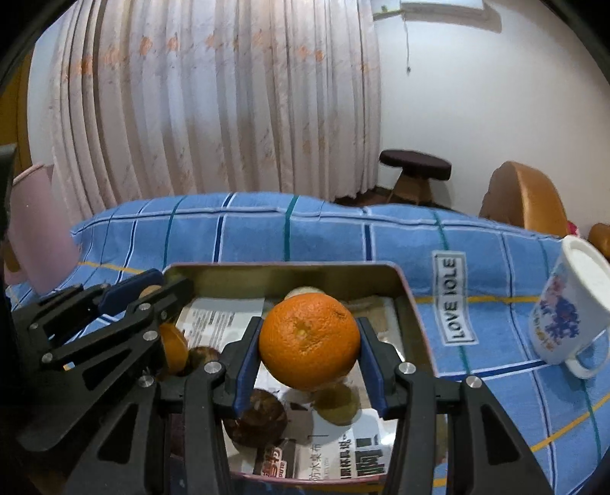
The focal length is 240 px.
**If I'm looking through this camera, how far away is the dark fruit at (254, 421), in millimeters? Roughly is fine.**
105

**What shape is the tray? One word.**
Rectangular

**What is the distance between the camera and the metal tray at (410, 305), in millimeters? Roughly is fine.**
144

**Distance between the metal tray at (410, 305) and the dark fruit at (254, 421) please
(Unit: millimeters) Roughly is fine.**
121

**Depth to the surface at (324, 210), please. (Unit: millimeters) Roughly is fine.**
233

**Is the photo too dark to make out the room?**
No, the room is lit well enough to see clearly.

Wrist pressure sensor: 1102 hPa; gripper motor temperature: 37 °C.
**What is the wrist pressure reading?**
The wrist pressure sensor reads 1102 hPa.

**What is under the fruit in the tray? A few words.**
Sheets of newspaper

